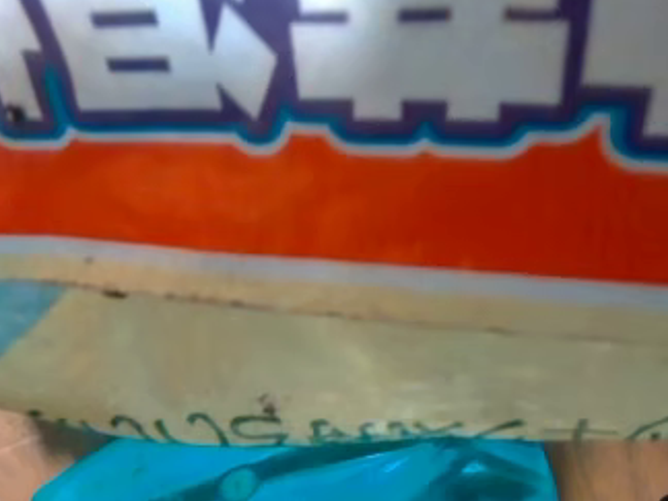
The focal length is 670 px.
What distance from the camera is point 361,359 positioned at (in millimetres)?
45

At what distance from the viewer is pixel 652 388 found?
1.75 inches

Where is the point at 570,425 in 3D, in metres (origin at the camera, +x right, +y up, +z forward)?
(0.017, -0.013, 0.048)

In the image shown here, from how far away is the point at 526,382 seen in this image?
0.04m

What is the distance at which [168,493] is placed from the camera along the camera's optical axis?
0.278 ft

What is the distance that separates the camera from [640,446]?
126mm

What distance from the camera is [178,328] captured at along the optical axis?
45mm

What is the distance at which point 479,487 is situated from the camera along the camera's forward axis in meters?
0.09

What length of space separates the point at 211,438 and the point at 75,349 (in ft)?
0.04

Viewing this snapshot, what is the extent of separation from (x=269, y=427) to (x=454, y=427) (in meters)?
0.01

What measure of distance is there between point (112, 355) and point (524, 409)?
0.03 meters

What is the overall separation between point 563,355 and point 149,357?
0.03m

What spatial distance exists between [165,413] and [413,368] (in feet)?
0.06

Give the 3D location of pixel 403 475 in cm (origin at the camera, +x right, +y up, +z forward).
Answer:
(0.9, -2.9, 8.6)

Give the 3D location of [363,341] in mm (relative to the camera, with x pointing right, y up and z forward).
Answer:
(2, -6, 44)

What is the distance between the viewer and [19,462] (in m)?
0.10

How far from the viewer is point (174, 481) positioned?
0.09 metres
